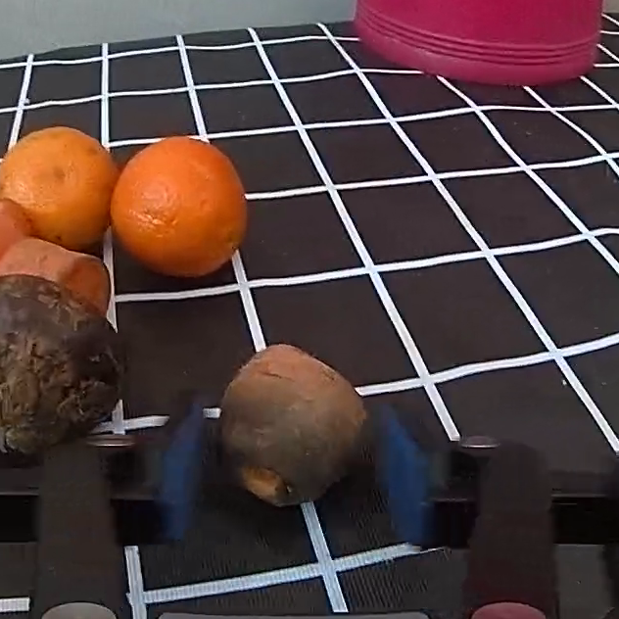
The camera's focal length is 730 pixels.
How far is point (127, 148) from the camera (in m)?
0.276
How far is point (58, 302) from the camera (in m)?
0.146
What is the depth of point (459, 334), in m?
0.195
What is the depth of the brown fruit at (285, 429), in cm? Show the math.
Real size ≈ 2.9 cm
Edges: (247, 488), (328, 366)
Size in pixels = sqrt((328 - 247)^2 + (488 - 366)^2) = 146 px
Distance from the camera = focal length * real size / size in pixels = 730 * 2.9 / 146 = 14.5 cm
